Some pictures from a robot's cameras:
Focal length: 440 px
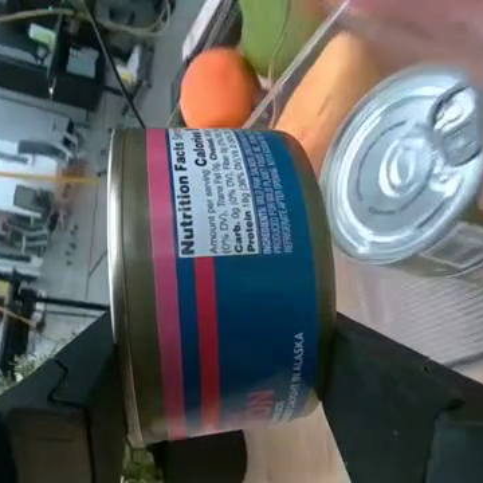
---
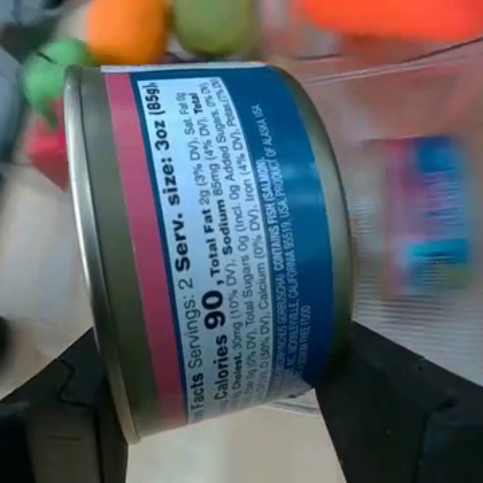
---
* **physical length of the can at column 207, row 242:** 6.7 cm
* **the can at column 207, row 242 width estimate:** 4.5 cm
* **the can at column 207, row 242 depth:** 6.9 cm
